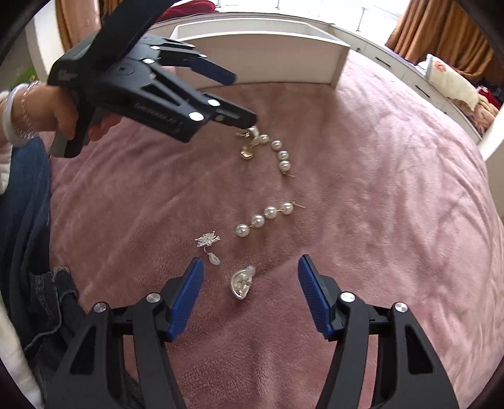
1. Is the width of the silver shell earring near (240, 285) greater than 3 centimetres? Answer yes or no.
no
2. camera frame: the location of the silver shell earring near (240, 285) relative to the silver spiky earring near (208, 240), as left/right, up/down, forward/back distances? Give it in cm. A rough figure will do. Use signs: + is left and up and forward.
(-3, -3, -1)
